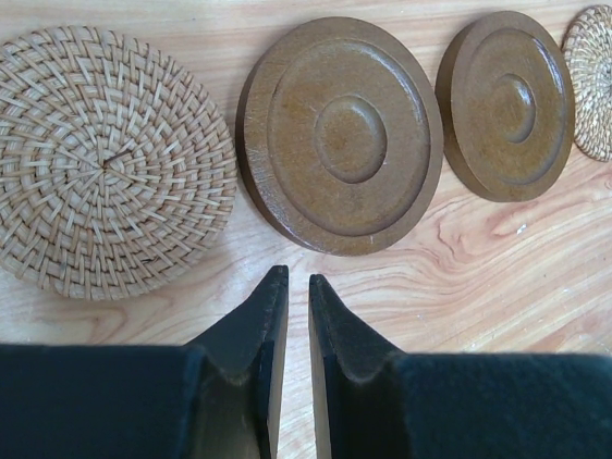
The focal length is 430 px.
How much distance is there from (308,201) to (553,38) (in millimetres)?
214

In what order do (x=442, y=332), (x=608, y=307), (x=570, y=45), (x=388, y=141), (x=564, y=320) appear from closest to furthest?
(x=388, y=141), (x=442, y=332), (x=570, y=45), (x=564, y=320), (x=608, y=307)

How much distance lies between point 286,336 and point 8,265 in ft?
0.345

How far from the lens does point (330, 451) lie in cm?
6.6

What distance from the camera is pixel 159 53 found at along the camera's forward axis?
0.160 m

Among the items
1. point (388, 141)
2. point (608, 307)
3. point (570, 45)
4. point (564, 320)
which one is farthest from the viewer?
point (608, 307)

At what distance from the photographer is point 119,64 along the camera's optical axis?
0.154m

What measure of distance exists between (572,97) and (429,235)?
0.138m

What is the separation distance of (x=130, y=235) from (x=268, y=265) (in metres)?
0.061

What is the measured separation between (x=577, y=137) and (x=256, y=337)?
0.291 metres

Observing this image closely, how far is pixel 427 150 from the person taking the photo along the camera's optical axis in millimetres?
218

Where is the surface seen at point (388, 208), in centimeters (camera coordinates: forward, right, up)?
(21.0, 4.0, 1.0)

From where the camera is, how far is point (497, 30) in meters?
0.239

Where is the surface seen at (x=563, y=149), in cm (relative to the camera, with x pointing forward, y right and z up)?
(26.9, 16.3, 5.1)

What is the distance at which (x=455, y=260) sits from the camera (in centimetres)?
24.5

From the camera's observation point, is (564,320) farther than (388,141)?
Yes

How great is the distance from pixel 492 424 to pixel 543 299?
29.5 centimetres

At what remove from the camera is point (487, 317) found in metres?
0.260

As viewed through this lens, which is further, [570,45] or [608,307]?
[608,307]

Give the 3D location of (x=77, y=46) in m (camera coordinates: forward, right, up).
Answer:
(0.149, -0.082, 0.066)

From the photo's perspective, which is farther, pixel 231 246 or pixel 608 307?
pixel 608 307

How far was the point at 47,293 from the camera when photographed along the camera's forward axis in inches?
5.95

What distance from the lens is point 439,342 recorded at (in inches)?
9.57
